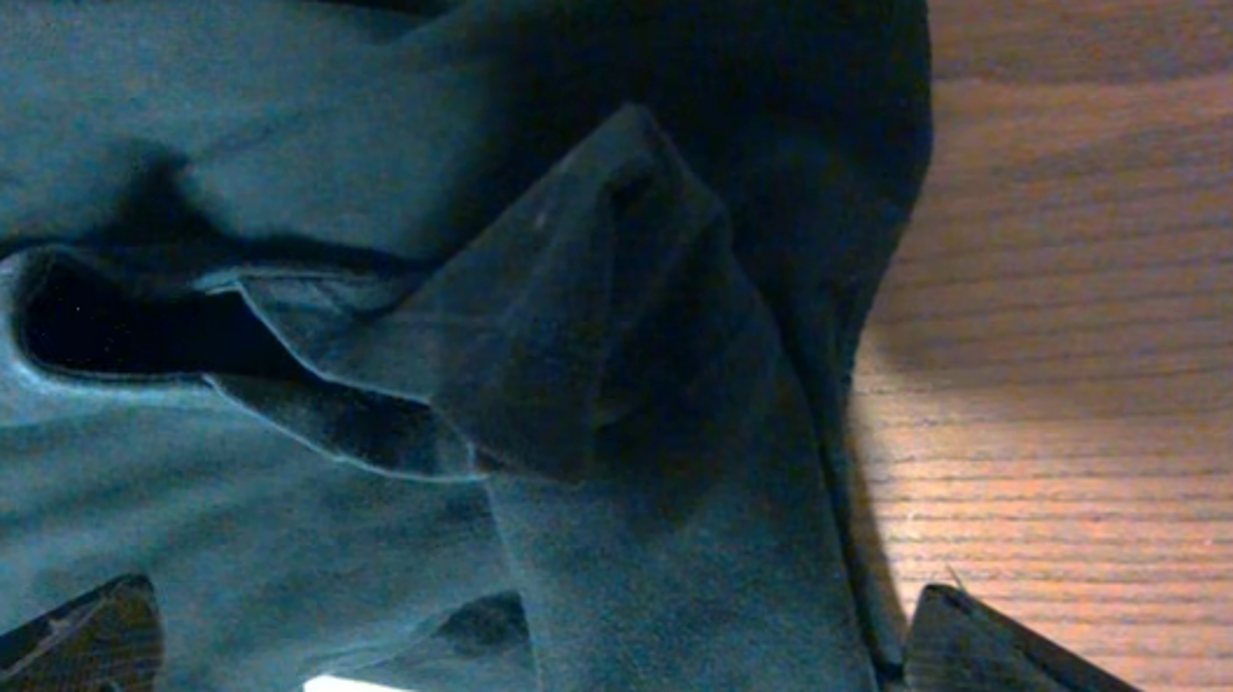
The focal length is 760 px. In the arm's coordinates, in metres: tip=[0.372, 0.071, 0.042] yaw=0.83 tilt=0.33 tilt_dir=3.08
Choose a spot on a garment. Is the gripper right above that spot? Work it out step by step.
Garment: pixel (341, 262)
Spot straight below the gripper: (558, 580)
Error right in the image: about -0.049 m
Error up in the image: about 0.045 m
Image right, in the arm's axes = (cos(yaw), sin(yaw)) = (cos(0.83), sin(0.83)) = (0.675, 0.738)
Image up, in the arm's axes = (-sin(yaw), cos(yaw)) = (-0.738, 0.675)
Move = error right * image right + error up * image up = -0.049 * (0.675, 0.738) + 0.045 * (-0.738, 0.675) = (-0.066, -0.006) m
Target = tip + move = (0.372, 0.071) + (-0.066, -0.006) = (0.306, 0.065) m
Distance to move = sqrt((-0.066)^2 + (-0.006)^2) = 0.066 m
Lined up (within 0.02 m)? 0.066 >= 0.02, so no
